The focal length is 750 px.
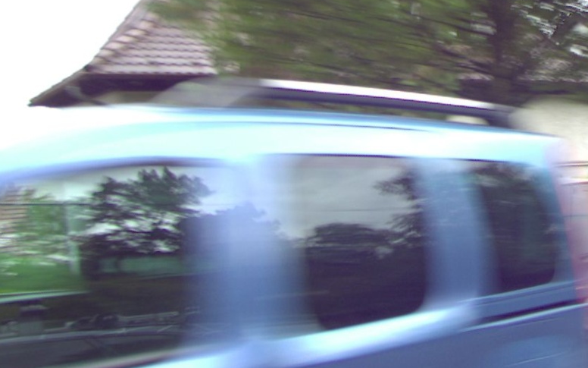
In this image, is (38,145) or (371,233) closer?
(38,145)

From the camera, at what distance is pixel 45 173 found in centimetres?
210

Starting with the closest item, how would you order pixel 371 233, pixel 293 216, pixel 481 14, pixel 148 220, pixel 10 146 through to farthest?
1. pixel 10 146
2. pixel 148 220
3. pixel 293 216
4. pixel 371 233
5. pixel 481 14

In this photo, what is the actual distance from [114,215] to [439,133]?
1253mm

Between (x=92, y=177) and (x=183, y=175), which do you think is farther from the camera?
(x=183, y=175)

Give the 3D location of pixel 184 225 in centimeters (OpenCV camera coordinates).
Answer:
(-30, 11, 222)

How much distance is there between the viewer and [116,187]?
222cm

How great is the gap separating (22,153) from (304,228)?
31.8 inches

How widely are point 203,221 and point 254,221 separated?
0.15 m

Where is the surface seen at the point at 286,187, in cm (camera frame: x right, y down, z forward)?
(-2, 1, 246)

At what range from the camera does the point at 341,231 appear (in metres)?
2.50

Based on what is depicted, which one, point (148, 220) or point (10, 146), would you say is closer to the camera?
point (10, 146)

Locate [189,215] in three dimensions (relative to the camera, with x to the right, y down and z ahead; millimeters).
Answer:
(-293, 89, 2255)

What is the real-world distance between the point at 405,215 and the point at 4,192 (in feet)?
3.91

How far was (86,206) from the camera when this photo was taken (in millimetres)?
2093

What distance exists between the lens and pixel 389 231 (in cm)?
263

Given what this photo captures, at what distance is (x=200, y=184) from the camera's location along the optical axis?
2309 millimetres

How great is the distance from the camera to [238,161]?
237 cm

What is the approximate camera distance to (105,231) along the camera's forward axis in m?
2.20

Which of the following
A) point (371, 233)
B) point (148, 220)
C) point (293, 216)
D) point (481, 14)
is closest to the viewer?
point (148, 220)

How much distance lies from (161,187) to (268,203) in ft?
1.14

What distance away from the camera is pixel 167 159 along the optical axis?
2.25 metres

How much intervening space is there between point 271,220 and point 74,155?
0.57 m
